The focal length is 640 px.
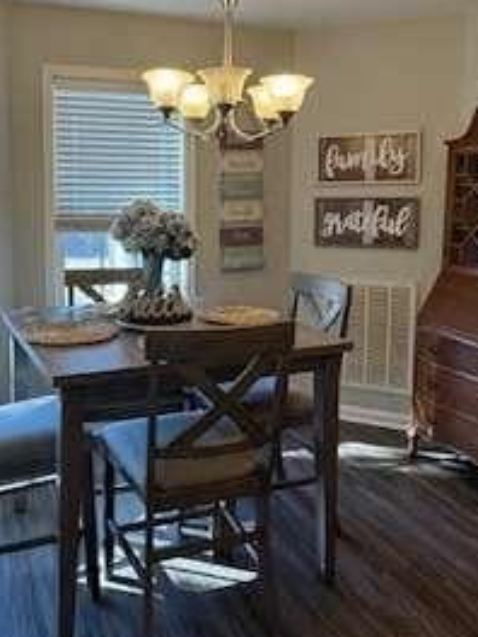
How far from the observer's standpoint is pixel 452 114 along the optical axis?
3.74 metres

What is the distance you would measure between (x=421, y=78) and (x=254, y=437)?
2.65 meters

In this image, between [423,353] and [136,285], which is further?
[423,353]

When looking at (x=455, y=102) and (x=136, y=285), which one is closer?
(x=136, y=285)

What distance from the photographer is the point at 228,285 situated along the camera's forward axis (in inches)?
163

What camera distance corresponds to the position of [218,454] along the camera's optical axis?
2093 mm

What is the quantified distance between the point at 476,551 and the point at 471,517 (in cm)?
28

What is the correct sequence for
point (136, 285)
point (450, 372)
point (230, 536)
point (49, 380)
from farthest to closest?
point (450, 372) → point (136, 285) → point (230, 536) → point (49, 380)

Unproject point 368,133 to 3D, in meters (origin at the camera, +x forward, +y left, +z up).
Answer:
(3.91, -0.78, 1.17)

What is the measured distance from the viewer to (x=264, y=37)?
3910 mm

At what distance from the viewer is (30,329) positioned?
8.13 ft

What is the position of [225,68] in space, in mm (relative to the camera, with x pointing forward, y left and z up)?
(2162, 53, 893)

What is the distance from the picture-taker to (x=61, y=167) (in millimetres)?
3546

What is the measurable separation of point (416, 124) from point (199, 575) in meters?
2.76

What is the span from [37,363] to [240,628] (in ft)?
3.73

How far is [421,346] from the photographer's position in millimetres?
3533

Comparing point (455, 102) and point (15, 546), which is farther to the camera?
point (455, 102)

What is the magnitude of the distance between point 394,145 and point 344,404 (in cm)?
166

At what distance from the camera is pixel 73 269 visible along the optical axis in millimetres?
3405

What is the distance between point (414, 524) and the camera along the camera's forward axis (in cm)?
301

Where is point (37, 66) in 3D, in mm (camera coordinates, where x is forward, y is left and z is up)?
(3360, 1143, 1435)

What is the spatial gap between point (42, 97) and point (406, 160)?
2.18 metres

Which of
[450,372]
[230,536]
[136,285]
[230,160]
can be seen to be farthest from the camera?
[230,160]
